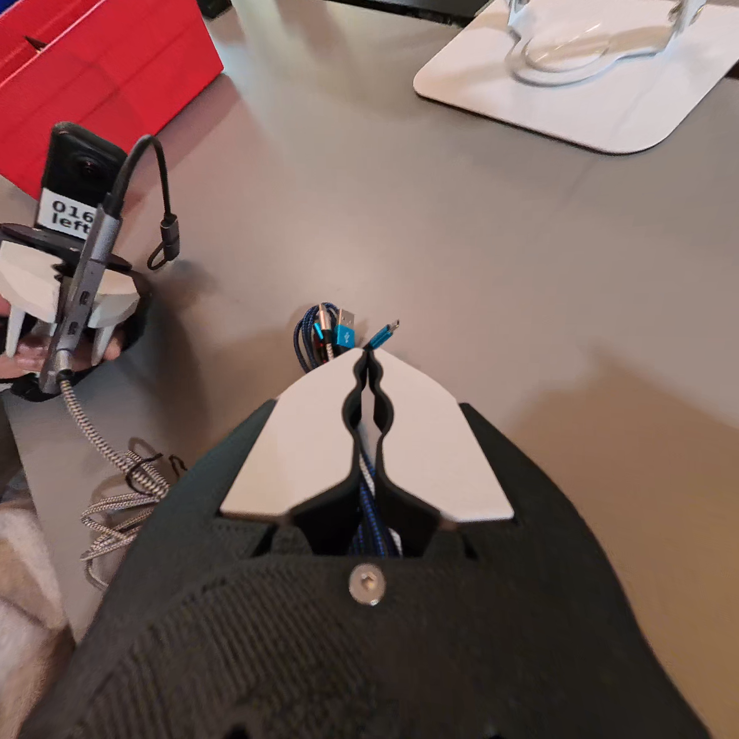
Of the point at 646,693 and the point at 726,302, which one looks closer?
the point at 646,693

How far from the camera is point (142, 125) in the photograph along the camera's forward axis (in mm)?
374

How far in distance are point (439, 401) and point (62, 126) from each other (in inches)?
12.38

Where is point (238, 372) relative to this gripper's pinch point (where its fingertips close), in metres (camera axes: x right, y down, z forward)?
(-0.099, 0.009, 0.089)

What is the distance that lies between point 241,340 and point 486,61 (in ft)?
1.12

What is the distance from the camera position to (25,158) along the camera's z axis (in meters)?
0.32

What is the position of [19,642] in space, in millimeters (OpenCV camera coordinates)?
(-247, 193, 219)

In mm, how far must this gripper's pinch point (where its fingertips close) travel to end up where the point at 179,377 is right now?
181

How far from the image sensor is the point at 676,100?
223 millimetres

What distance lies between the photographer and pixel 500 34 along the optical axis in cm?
29.9

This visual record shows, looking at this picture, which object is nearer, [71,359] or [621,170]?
[71,359]

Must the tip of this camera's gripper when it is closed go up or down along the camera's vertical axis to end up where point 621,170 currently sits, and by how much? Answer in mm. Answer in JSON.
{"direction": "up", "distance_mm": 133}

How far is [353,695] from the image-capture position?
0.04 metres

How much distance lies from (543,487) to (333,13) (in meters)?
0.60

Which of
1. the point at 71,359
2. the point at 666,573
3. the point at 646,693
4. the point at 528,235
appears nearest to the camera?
the point at 646,693

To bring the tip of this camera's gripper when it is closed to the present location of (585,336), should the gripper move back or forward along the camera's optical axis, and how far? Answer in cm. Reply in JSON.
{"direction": "forward", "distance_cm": 3.8}

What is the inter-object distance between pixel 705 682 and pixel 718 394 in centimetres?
12.4

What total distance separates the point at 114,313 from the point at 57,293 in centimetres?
2.6

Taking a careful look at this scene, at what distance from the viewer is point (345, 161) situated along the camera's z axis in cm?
29.2

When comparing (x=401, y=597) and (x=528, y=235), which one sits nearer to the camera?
(x=401, y=597)

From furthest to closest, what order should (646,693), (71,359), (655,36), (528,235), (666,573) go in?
(655,36) > (528,235) > (71,359) > (666,573) > (646,693)

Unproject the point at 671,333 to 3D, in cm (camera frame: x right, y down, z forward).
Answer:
(16.8, -2.0, 17.3)

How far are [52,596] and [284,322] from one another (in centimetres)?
28.2

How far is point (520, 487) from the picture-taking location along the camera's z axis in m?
0.07

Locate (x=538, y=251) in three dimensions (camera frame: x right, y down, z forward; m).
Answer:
(0.115, -0.080, 0.211)

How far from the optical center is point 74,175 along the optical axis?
23.0 cm

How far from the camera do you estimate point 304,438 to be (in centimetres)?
8.3
